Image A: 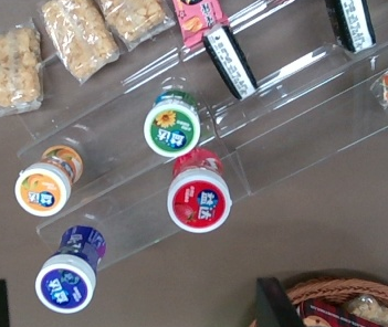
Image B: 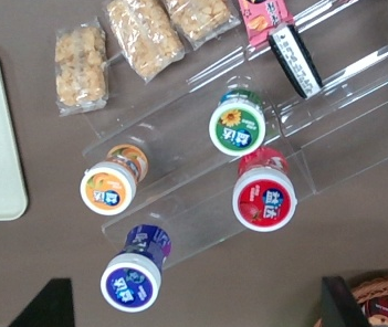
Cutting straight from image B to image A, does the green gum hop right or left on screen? left
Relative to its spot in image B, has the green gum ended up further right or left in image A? left
